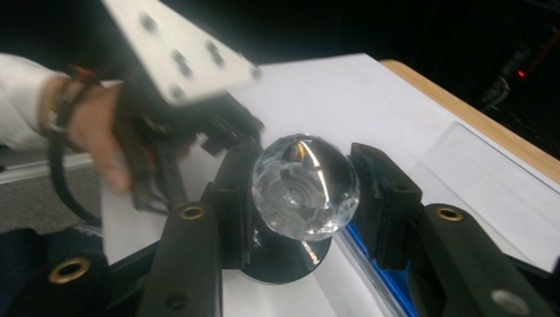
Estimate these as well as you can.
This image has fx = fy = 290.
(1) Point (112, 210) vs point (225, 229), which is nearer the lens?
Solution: point (225, 229)
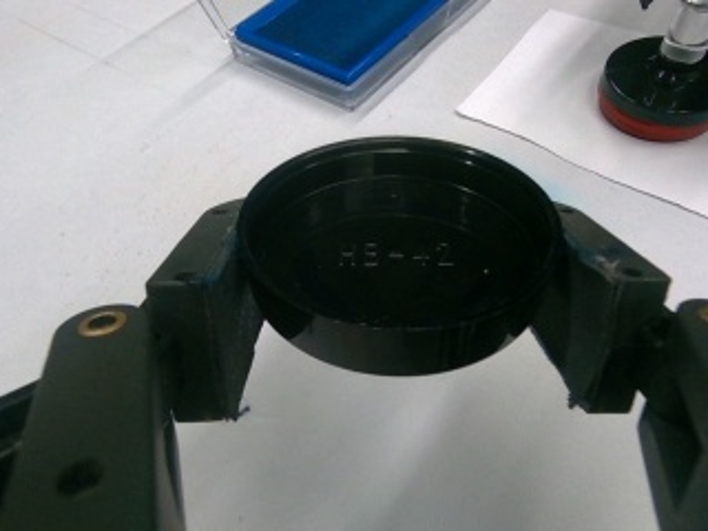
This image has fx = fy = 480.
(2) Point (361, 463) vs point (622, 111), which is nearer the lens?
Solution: point (361, 463)
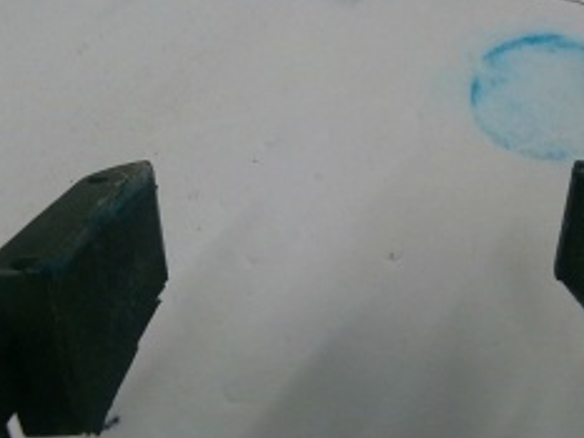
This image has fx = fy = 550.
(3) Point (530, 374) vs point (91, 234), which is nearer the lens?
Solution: point (91, 234)
